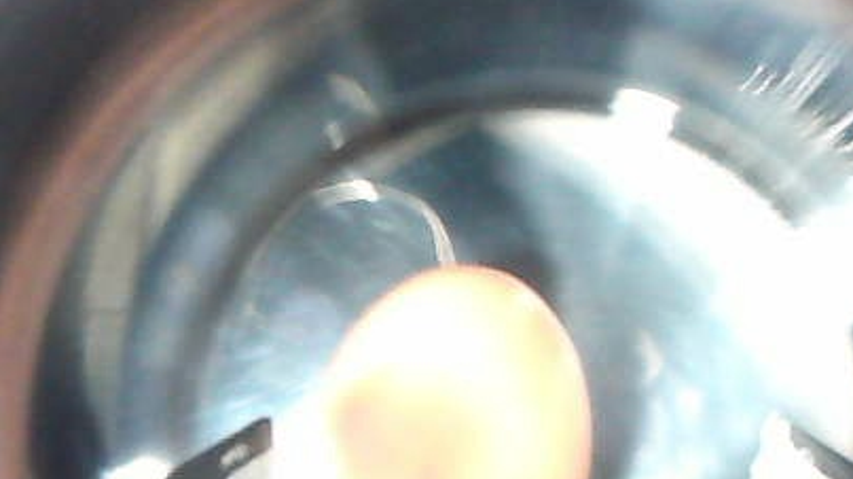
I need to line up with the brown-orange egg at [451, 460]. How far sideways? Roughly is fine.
1 cm left
